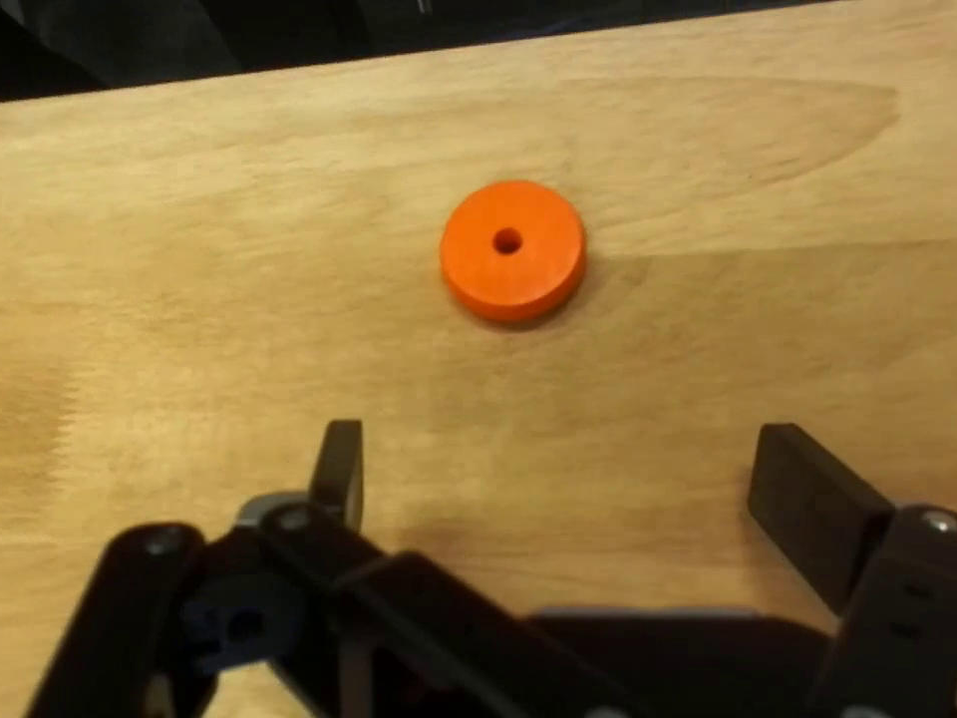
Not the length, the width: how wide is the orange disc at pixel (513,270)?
around 0.037 meters
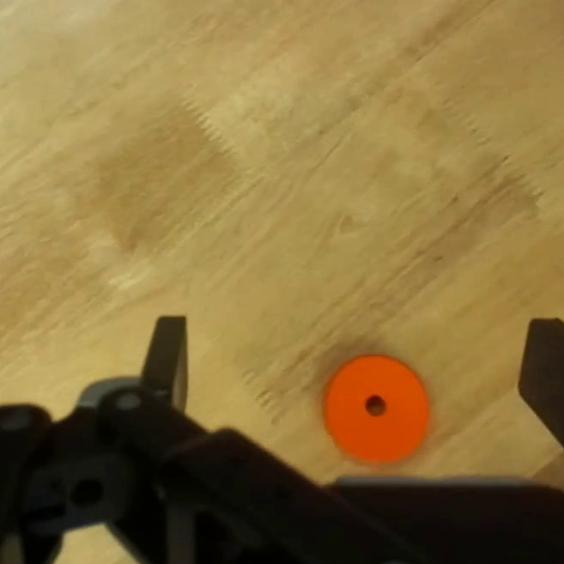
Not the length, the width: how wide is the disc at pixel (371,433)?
around 0.038 meters
